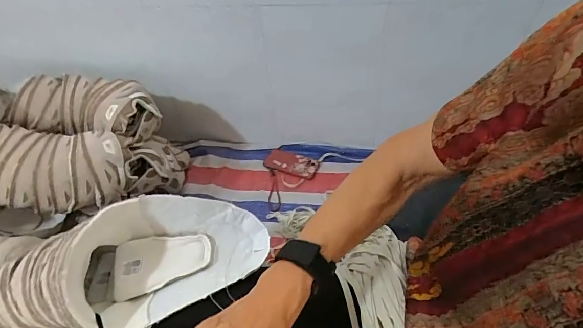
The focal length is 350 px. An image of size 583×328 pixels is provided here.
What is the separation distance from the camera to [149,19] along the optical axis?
87.6 cm

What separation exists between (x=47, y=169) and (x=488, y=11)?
3.294ft

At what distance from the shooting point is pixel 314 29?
712mm

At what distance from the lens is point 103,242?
1.547 feet

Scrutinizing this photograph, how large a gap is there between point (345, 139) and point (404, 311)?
2.506 ft

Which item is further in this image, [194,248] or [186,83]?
[186,83]

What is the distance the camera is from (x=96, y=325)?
0.401 meters

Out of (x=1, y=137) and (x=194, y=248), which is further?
(x=1, y=137)

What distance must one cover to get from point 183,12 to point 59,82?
0.356 m

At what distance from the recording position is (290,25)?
683 mm

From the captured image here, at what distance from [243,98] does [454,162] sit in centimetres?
71.3

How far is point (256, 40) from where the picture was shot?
0.733 meters

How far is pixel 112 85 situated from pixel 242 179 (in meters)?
0.411

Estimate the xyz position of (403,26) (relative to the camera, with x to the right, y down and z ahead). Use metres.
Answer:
(0.245, -0.299, 0.772)

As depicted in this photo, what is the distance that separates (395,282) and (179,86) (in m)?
0.850

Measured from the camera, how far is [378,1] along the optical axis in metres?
0.673

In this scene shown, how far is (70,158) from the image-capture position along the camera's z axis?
2.304 ft

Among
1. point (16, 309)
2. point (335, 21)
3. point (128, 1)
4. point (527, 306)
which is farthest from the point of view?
point (128, 1)

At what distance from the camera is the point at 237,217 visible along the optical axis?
0.511 meters

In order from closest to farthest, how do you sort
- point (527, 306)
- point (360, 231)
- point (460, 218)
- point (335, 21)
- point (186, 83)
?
point (527, 306), point (460, 218), point (360, 231), point (335, 21), point (186, 83)

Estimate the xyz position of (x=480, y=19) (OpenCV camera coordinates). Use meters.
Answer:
(0.437, -0.334, 0.818)

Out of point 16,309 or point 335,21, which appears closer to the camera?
point 16,309

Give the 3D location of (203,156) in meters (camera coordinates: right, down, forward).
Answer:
(-0.269, -0.024, 1.079)
